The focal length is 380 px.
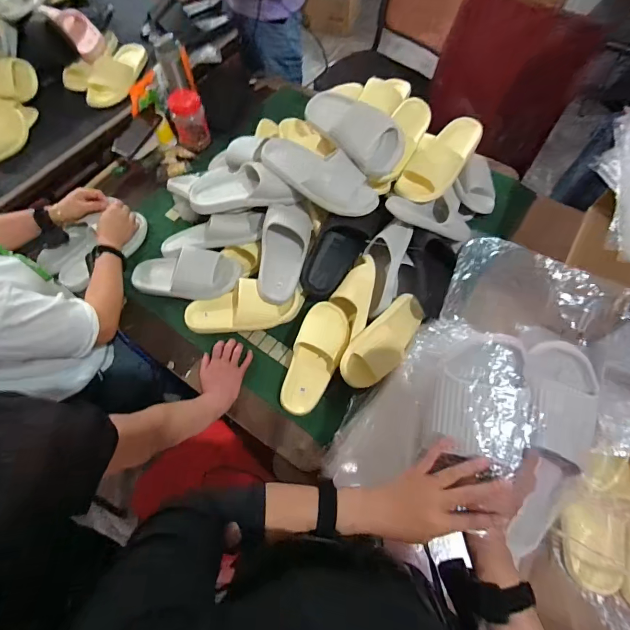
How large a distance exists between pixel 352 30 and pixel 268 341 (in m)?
2.044

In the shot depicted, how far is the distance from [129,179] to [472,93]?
1058 millimetres

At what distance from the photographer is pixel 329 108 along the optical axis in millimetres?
834

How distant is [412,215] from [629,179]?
0.355 metres

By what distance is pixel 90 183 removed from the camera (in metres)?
1.016

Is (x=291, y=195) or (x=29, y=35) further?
(x=29, y=35)

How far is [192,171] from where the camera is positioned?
1.039 metres

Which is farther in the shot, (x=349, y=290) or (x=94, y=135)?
(x=94, y=135)

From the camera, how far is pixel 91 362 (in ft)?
2.737

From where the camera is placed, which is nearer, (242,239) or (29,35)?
(242,239)

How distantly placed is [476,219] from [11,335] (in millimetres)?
1000

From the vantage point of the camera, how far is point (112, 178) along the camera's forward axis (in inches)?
40.40

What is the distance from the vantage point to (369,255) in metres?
0.809

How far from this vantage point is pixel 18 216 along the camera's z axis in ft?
2.760

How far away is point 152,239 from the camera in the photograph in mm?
947

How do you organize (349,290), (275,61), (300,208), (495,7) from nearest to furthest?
(349,290)
(300,208)
(495,7)
(275,61)

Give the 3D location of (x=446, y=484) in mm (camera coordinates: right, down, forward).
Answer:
(144, 189, 416)

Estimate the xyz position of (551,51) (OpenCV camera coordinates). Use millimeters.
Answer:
(609, -679, 1053)

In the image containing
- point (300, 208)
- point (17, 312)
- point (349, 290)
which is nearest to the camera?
point (17, 312)

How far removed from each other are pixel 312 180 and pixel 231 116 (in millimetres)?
586

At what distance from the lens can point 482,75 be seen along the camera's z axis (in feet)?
3.887

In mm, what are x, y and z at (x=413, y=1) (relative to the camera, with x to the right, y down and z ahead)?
(481, -1554, 1995)

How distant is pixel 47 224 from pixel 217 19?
0.796 m
